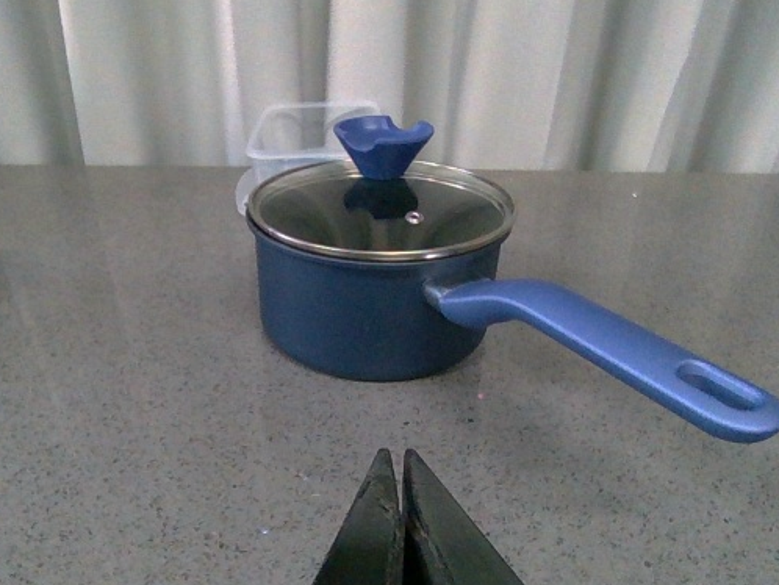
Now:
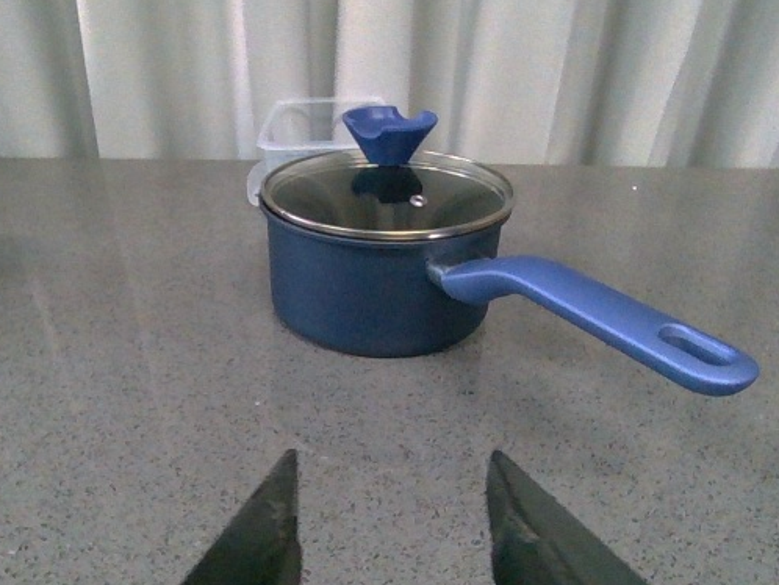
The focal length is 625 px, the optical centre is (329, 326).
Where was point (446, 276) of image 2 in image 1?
[444, 298]
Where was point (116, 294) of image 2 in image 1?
[98, 313]
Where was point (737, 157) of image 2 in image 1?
[739, 162]
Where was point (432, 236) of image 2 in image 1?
[429, 257]
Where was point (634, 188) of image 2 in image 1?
[634, 195]
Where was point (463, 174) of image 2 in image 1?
[461, 185]
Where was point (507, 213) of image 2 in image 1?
[507, 230]
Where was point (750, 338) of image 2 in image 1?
[760, 357]
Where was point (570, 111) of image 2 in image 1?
[568, 116]
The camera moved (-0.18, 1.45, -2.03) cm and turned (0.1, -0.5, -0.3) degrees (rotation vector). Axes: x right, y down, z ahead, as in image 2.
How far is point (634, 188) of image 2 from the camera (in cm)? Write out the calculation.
In image 1: (634, 195)
Lens distortion: small
Corrected for the turn = (634, 195) rotated by (-0.1, 0.5, 0.3) degrees = (641, 197)
Shift in y = 197 - 188 = 9 px, too small to triangulate
Estimated depth ≈ 70.0 cm
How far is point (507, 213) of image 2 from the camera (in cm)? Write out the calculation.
In image 1: (507, 230)
Lens distortion: small
Corrected for the turn = (507, 230) rotated by (-0.1, 0.5, 0.3) degrees = (513, 232)
Shift in y = 232 - 213 = 19 px
Pixels from centre = 232 - 326 = -94 px
Depth = (focal length * move down - pixels from centre * move ahead) / shift = (625 * 1.45 - (-94) * (-2.03)) / 19 = (906.25 - 190.82) / 19 = 715.43 / 19 = 37.7 cm
